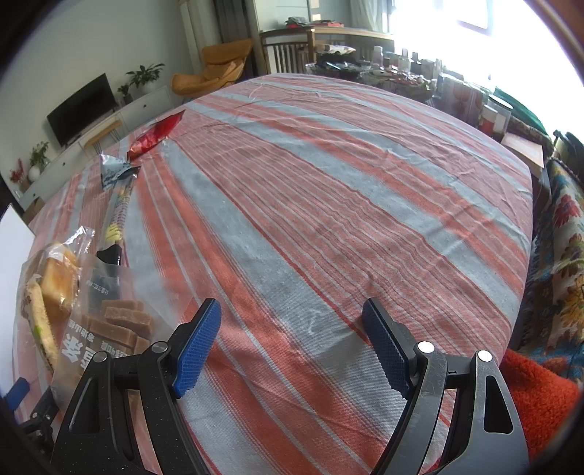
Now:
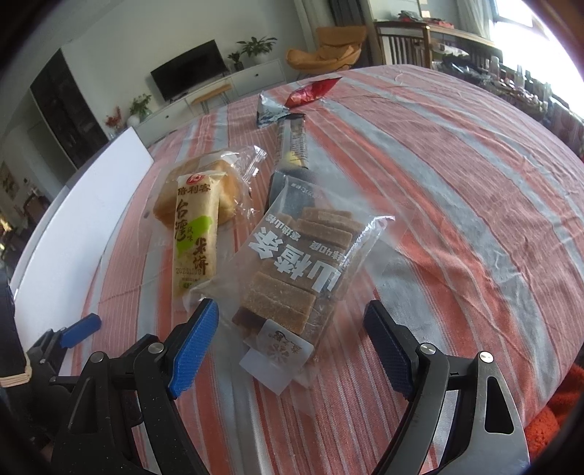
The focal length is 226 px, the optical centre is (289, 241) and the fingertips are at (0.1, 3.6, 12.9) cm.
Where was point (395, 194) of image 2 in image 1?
[189, 261]
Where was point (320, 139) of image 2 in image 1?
[143, 199]
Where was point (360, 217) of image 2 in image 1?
[152, 301]
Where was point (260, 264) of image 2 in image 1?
[74, 367]
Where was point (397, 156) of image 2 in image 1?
[204, 204]
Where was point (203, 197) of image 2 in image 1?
[31, 307]
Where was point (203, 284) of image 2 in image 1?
[52, 382]
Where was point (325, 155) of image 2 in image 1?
[141, 221]
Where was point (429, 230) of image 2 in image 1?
[219, 301]
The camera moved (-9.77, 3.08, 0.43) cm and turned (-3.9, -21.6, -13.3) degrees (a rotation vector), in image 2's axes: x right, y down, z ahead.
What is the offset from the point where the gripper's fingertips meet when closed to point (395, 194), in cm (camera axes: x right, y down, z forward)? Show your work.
Same point in image 1: (189, 261)
Lens distortion: too large to triangulate
Depth ≈ 16.5 cm
Right of the camera ≈ 8.5 cm
Down from the camera ≈ -3.8 cm
From the fingertips = (right, down, depth) - fingertips = (8.5, -3.8, 16.5) - (0.1, 3.6, 12.9) = (8.4, -7.4, 3.6) cm
Would closing now pinch that exact spot? no
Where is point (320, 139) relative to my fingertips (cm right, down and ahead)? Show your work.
Same point in image 1: (143, 199)
Lens distortion: too large to triangulate
Depth ≈ 24.8 cm
Right of the camera ≈ 3.8 cm
Down from the camera ≈ -12.2 cm
From the fingertips = (right, down, depth) - fingertips = (3.8, -12.2, 24.8) - (0.1, 3.6, 12.9) = (3.7, -15.8, 11.9) cm
Would closing now pinch that exact spot? no
